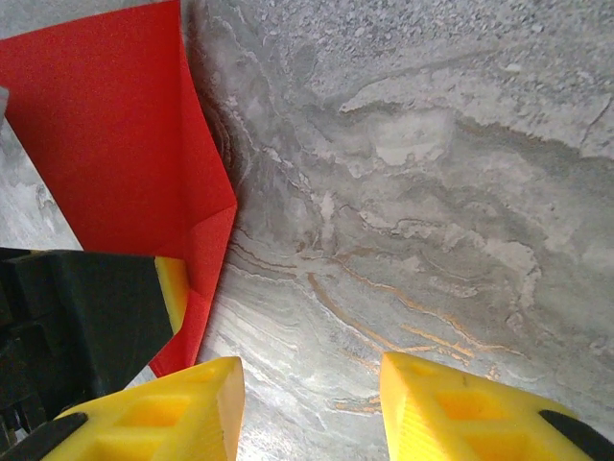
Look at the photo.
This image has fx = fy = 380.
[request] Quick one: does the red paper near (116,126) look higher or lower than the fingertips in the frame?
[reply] Higher
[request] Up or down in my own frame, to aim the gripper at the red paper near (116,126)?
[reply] Up
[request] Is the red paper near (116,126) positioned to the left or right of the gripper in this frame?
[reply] Left
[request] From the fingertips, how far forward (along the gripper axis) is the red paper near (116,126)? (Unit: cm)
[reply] Around 10.8 cm
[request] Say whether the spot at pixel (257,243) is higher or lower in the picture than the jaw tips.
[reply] Higher
